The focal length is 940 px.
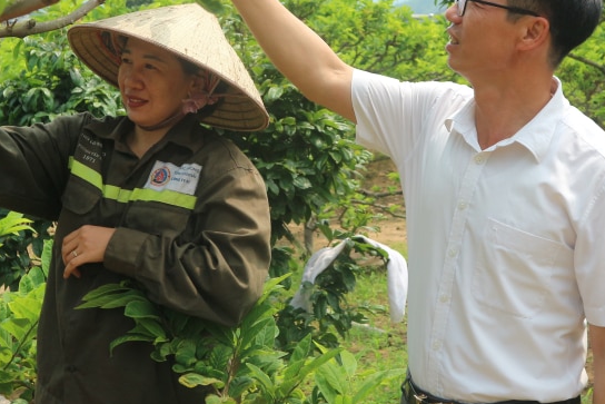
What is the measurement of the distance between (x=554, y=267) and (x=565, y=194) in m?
0.12

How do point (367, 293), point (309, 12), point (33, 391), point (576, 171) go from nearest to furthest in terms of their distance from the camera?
point (576, 171) → point (33, 391) → point (367, 293) → point (309, 12)

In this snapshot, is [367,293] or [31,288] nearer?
[31,288]

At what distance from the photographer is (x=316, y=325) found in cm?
499

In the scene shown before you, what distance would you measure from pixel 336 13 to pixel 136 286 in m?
6.46

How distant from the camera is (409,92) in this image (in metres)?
1.82

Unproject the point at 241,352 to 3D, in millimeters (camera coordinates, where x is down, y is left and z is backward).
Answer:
(292, 119, -1866)

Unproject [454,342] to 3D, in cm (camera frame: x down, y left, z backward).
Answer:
(24, -26, -162)

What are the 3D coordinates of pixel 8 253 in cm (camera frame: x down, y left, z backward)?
(23, 132, -424)

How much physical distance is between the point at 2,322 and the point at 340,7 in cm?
627

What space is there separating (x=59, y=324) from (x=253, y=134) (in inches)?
67.6

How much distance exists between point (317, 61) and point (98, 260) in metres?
0.58

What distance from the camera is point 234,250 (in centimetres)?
187

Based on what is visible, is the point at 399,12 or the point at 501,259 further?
the point at 399,12

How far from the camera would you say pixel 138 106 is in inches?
77.8

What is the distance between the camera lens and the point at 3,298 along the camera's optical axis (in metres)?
2.37

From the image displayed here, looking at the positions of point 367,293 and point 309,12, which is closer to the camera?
point 367,293

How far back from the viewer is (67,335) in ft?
6.36

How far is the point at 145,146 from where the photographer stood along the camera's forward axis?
2.04 metres

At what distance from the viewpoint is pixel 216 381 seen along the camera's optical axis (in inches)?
69.7

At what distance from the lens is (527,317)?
5.17 feet

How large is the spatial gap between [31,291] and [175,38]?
2.48ft

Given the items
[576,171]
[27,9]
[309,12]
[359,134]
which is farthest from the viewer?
[309,12]
